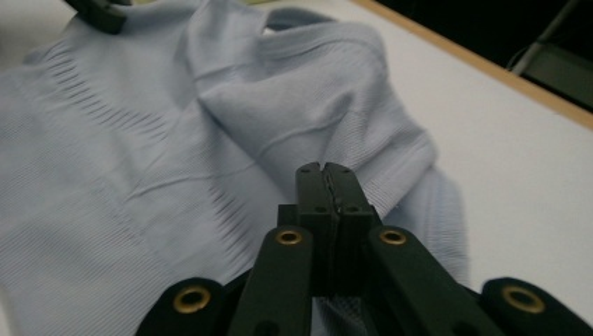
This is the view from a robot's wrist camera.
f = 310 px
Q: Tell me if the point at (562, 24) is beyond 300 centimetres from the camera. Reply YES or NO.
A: NO
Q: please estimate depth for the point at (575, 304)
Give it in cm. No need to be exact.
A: 18 centimetres
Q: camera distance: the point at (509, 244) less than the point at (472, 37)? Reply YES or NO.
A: YES
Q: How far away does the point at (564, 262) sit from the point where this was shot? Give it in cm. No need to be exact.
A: 20 centimetres
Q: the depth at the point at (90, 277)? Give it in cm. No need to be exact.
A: 13 centimetres
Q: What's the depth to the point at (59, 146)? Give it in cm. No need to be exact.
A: 18 centimetres
